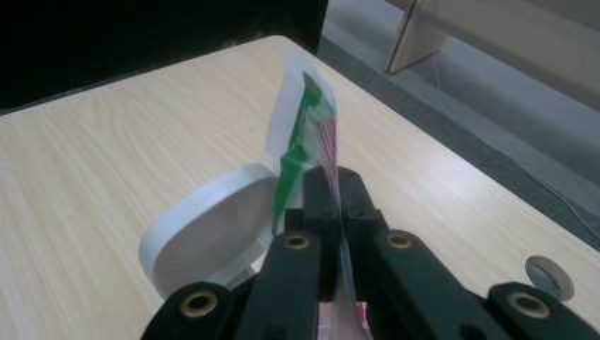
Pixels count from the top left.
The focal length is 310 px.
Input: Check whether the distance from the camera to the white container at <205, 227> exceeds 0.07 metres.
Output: yep
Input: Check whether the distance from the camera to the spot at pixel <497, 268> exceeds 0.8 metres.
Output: nope
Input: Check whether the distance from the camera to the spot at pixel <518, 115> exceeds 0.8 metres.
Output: yep
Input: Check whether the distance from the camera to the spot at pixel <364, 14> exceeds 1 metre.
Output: yep
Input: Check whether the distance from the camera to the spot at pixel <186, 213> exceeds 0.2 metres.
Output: nope
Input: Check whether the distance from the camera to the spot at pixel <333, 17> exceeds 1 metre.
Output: yep
